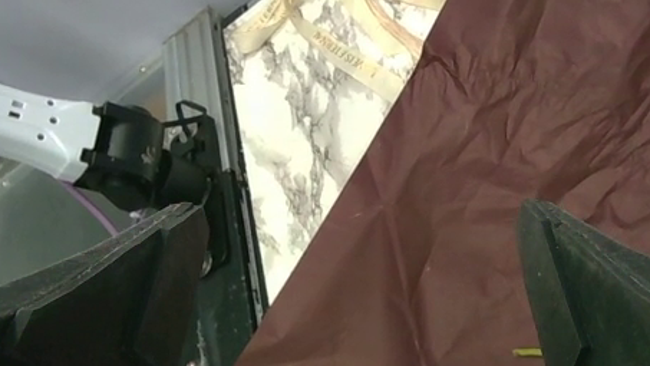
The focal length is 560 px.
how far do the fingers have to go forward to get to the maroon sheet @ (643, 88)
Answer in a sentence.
The forward offset of the maroon sheet @ (643, 88) from the gripper's fingertips along the tool axis is 20.7 centimetres.
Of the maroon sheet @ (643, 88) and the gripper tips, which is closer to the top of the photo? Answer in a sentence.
The maroon sheet @ (643, 88) is nearer the top of the photo than the gripper tips.
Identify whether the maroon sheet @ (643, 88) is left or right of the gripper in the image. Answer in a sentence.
To reach the maroon sheet @ (643, 88), the hand has to go right.
